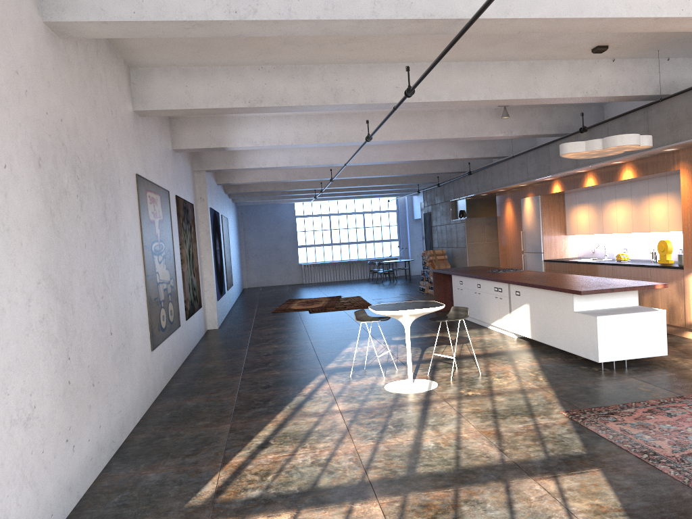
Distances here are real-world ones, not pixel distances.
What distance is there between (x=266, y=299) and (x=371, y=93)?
43.0 ft

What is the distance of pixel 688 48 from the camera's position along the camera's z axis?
7889mm

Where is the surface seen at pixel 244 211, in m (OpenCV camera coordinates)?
(-5.50, -2.66, 25.88)

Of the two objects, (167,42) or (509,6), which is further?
(167,42)

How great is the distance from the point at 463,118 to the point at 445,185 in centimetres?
728

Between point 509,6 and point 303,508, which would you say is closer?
point 303,508

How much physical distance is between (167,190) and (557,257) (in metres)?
8.20

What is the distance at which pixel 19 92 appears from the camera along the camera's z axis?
3.80 metres

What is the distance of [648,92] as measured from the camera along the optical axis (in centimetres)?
826

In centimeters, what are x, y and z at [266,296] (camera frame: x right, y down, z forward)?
(-367, 83, 2092)

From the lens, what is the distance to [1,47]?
3.59 metres

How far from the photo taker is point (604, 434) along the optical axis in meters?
4.95

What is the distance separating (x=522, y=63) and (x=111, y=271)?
225 inches

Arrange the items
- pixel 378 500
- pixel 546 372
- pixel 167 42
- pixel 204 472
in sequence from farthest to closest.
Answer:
pixel 546 372, pixel 167 42, pixel 204 472, pixel 378 500

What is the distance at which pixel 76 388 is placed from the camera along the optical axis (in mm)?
4451

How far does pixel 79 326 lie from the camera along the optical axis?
15.1ft

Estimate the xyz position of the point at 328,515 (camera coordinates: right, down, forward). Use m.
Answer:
(-0.27, 1.55, 3.82)

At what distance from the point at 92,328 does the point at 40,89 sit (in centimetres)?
190

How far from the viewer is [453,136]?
10829 mm

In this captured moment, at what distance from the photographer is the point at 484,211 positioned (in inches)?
659

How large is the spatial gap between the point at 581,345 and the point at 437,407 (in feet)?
7.98

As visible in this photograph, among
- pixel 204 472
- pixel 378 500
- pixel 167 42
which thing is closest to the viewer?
pixel 378 500

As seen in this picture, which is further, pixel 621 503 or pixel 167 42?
pixel 167 42
